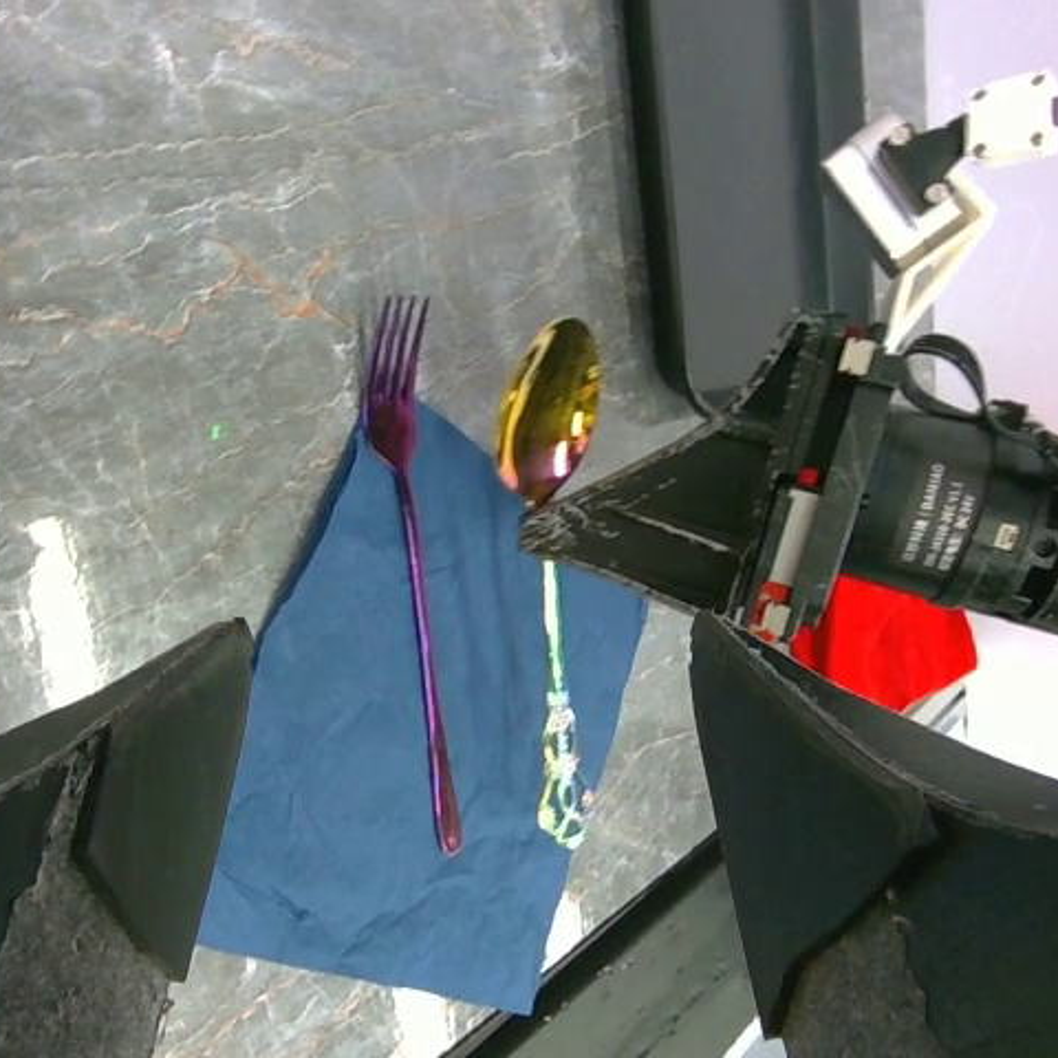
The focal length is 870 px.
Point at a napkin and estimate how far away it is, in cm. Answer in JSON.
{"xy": [358, 796], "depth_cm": 31.0}
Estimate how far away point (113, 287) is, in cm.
24.6
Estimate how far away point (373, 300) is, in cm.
31.0
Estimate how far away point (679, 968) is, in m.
0.47
